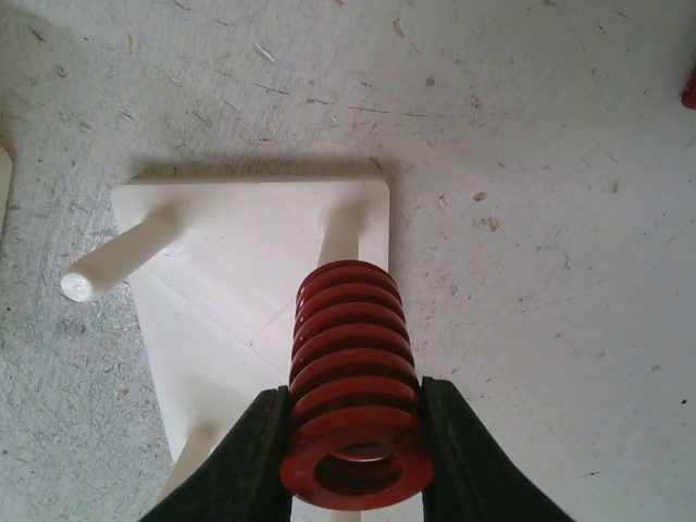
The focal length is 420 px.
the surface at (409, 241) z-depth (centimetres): 19.9
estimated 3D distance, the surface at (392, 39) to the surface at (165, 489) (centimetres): 22.6
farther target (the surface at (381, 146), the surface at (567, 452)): surface at (567, 452)
